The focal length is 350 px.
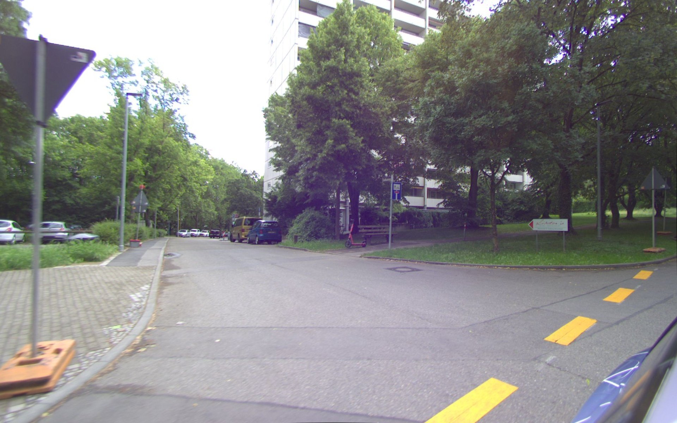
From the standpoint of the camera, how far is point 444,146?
12.9 m

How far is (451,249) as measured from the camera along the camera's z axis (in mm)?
13463

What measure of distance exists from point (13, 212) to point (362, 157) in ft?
192

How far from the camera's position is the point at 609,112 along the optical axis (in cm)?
2353

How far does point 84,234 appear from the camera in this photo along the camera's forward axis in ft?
37.3

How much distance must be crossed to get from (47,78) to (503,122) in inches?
444

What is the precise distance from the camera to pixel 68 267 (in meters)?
9.18

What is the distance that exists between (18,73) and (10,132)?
108 feet

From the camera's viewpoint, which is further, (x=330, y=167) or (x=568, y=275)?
(x=330, y=167)

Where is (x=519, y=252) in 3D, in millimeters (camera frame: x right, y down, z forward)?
(6247, 1464, 11804)

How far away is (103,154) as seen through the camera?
32620mm

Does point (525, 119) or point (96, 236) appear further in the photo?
point (96, 236)

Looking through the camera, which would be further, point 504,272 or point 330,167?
point 330,167

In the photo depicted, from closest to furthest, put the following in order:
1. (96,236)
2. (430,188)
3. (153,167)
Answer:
(96,236)
(153,167)
(430,188)

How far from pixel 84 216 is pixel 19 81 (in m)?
62.9

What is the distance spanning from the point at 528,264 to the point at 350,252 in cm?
607

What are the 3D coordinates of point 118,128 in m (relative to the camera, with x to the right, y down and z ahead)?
(-17.69, -6.26, 28.69)

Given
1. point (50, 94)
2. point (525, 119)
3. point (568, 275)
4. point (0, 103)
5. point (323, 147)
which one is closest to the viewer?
point (50, 94)

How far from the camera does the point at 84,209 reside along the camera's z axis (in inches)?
2174

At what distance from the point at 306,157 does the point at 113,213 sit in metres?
51.1

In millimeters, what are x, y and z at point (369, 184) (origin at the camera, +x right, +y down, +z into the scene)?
(2717, -1694, 26886)

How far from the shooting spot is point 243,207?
6604 cm

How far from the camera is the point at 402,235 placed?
2361 centimetres
